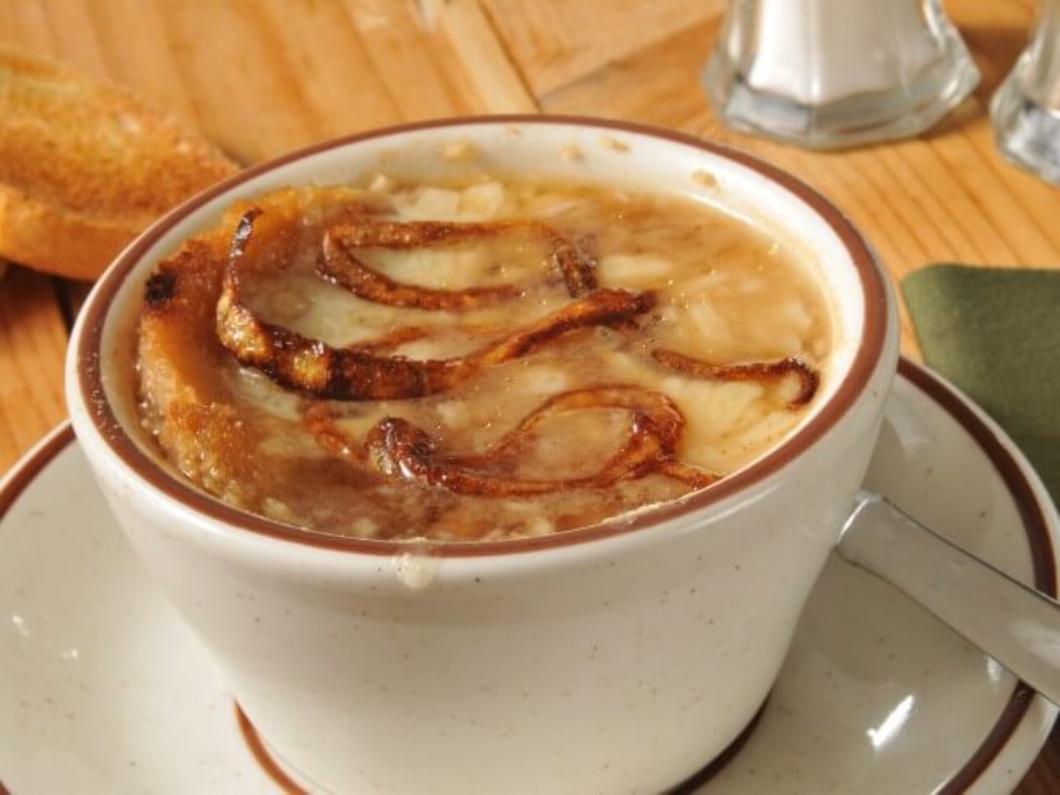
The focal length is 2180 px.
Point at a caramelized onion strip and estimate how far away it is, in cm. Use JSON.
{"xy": [372, 367], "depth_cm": 27.3}
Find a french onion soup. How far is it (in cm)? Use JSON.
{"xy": [473, 357], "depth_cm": 27.8}
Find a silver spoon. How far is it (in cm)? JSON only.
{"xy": [958, 591], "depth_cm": 27.1}
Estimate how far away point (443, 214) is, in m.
0.308
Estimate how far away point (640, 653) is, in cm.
24.8
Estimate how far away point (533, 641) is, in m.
0.241
